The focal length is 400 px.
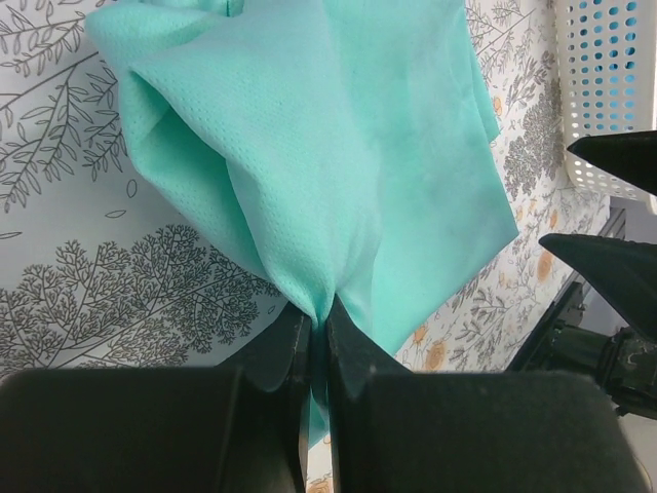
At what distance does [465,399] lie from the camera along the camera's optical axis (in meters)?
0.031

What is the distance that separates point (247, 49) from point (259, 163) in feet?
0.135

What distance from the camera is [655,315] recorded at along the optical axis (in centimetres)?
20.4

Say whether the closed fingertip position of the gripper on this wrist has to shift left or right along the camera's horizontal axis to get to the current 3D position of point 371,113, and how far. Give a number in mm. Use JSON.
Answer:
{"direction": "right", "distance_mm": 29}

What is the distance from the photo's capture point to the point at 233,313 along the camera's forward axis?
0.207 metres

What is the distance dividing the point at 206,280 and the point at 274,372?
129 mm

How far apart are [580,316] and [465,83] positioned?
45.8 cm

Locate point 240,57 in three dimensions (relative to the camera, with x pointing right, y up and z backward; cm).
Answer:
(-2.5, 5.9, -12.3)

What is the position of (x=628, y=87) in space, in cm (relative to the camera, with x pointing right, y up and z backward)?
(28.2, 14.9, -36.4)

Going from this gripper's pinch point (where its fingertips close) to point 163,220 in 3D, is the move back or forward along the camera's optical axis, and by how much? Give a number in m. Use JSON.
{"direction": "forward", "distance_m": 0.027}

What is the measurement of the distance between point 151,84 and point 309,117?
54mm

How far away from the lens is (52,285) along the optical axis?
153 mm

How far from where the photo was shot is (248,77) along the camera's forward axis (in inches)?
4.80

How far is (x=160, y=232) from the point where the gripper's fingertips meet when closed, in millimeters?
78

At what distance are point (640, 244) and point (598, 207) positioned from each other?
460 mm

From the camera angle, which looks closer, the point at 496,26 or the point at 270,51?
the point at 270,51

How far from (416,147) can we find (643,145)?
0.398ft

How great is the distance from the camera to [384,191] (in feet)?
0.784

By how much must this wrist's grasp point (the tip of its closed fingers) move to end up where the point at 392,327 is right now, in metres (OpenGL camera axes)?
(0.045, -0.029, -0.095)

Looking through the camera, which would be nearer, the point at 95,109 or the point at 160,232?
the point at 95,109

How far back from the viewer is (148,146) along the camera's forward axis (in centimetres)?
12.2

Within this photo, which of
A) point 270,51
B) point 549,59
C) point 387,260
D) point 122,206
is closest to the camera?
point 270,51

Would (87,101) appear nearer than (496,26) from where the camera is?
Yes

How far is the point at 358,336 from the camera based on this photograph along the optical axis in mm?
97

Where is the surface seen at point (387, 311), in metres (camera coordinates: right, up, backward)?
(0.040, -0.037, -0.243)

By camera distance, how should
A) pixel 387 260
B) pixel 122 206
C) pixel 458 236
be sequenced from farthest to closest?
pixel 458 236 > pixel 387 260 > pixel 122 206

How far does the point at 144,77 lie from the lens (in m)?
0.107
